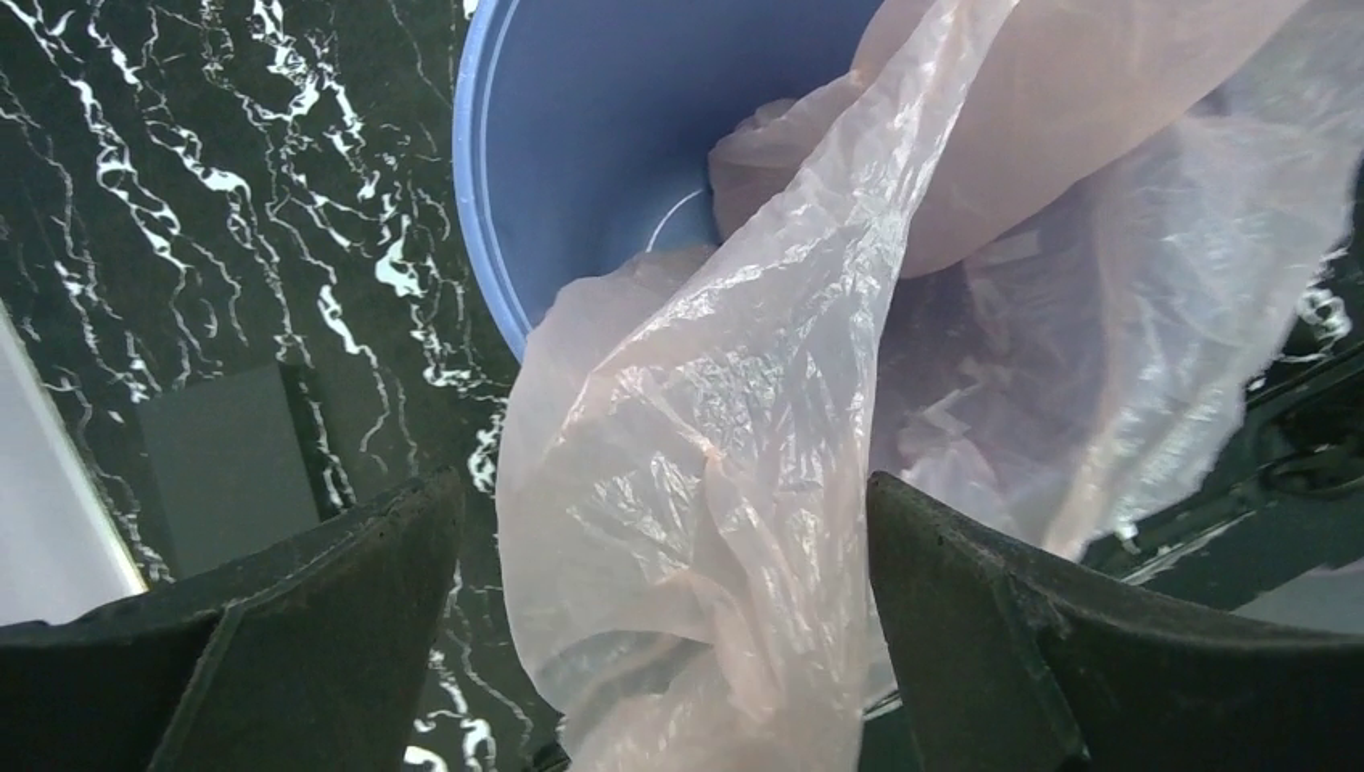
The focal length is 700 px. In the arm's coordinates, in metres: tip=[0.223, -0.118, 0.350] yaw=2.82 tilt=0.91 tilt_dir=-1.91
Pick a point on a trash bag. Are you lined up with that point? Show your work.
Trash bag: at (694, 433)
Spot straight below the gripper: (658, 475)
Offset right in the image ~ 0.008 m
Offset up in the image ~ 0.009 m
Image right, in the arm's axes = (cos(yaw), sin(yaw)) = (cos(2.82), sin(2.82)) = (-0.949, 0.316)
Image up, in the arm's axes = (-sin(yaw), cos(yaw)) = (-0.316, -0.949)
Move = offset right * image right + offset up * image up = 0.008 * (-0.949, 0.316) + 0.009 * (-0.316, -0.949) = (-0.010, -0.006) m
Goal = tip + move = (0.223, -0.118) + (-0.010, -0.006) = (0.213, -0.124) m
Length of the move = sqrt((-0.010)**2 + (-0.006)**2) = 0.012 m
Lined up (within 0.02 m)? 0.012 < 0.02, so yes
